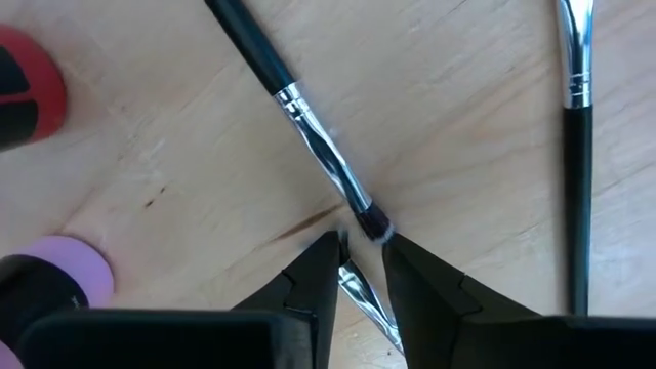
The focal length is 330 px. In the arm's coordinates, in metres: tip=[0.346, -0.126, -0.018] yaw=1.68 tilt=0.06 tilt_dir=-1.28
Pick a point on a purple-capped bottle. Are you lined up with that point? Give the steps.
Purple-capped bottle: at (62, 271)
Going straight down, the gripper lands at: (361, 245)
Offset right in the picture ≈ -0.095 m
Offset up in the picture ≈ -0.005 m
Picture right, in the arm's axes = (cos(yaw), sin(yaw)) = (cos(1.68), sin(1.68)) = (-0.109, 0.994)
Picture up, in the arm's axes = (-sin(yaw), cos(yaw)) = (-0.994, -0.109)
Move = offset right × picture right + offset up × picture up = -0.095 × (-0.109, 0.994) + (-0.005) × (-0.994, -0.109) = (0.015, -0.094) m
New position = tip + move = (0.346, -0.126) + (0.015, -0.094) = (0.361, -0.220) m
Length of the move = √(0.015² + (-0.094)²) = 0.095 m
Lined up (within 0.02 m)? 0.095 ≥ 0.02, so no
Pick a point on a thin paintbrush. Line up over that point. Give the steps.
Thin paintbrush: at (361, 292)
Going straight down, the gripper lands at: (361, 245)
Offset right in the picture ≈ 0.000 m
Offset up in the picture ≈ -0.014 m
Picture right, in the arm's axes = (cos(yaw), sin(yaw)) = (cos(1.68), sin(1.68)) = (-0.109, 0.994)
Picture up, in the arm's axes = (-sin(yaw), cos(yaw)) = (-0.994, -0.109)
Move = offset right × picture right + offset up × picture up = 0.000 × (-0.109, 0.994) + (-0.014) × (-0.994, -0.109) = (0.014, 0.002) m
New position = tip + move = (0.346, -0.126) + (0.014, 0.002) = (0.360, -0.124) m
Length of the move = √(0.014² + 0.002²) = 0.014 m
Lined up already (within 0.02 m)? 0.014 < 0.02, so yes
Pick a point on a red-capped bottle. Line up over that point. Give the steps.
Red-capped bottle: at (30, 86)
Going straight down, the gripper lands at: (361, 245)
Offset right in the picture ≈ -0.085 m
Offset up in the picture ≈ 0.052 m
Picture right, in the arm's axes = (cos(yaw), sin(yaw)) = (cos(1.68), sin(1.68)) = (-0.109, 0.994)
Picture up, in the arm's axes = (-sin(yaw), cos(yaw)) = (-0.994, -0.109)
Move = offset right × picture right + offset up × picture up = -0.085 × (-0.109, 0.994) + 0.052 × (-0.994, -0.109) = (-0.042, -0.090) m
New position = tip + move = (0.346, -0.126) + (-0.042, -0.090) = (0.304, -0.216) m
Length of the move = √((-0.042)² + (-0.090)²) = 0.099 m
Lined up already (within 0.02 m)? 0.099 ≥ 0.02, so no
